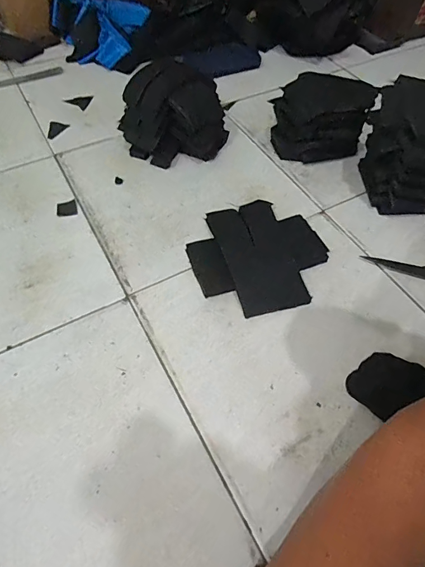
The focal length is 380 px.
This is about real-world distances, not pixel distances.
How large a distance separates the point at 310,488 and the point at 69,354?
1.200ft

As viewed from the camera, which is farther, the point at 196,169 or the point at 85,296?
the point at 196,169

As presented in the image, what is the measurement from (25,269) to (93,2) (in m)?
0.783

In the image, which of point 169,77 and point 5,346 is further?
point 169,77

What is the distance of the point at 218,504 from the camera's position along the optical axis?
44.3 centimetres

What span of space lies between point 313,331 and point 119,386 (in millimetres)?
292

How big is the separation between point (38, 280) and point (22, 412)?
0.696 ft

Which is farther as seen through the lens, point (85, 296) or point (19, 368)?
point (85, 296)

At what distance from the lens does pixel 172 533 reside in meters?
0.425

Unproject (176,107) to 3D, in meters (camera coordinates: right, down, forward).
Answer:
(-0.070, -0.339, 0.726)

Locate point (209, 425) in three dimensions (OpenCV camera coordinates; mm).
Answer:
(-3, 185, 489)

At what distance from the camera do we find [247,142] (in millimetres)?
827

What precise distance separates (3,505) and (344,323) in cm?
50.4

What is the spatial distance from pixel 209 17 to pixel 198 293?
0.859m

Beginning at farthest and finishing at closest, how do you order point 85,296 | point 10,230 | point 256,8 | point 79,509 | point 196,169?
point 256,8
point 196,169
point 10,230
point 85,296
point 79,509

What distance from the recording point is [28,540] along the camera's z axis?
1.367 feet

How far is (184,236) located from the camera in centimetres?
66.0

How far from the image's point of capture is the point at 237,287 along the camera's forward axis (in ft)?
1.971

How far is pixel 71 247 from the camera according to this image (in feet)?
2.128

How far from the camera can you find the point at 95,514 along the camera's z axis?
432mm

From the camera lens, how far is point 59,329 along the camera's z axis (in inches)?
22.09

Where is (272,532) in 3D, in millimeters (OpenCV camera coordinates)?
(68, 283, 427)

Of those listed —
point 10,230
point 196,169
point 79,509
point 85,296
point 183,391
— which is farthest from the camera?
point 196,169
